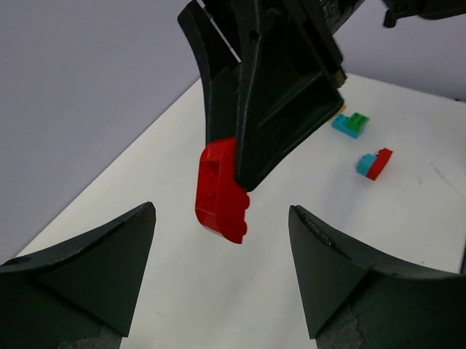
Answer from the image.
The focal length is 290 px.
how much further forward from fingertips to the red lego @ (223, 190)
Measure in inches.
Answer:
0.5 in
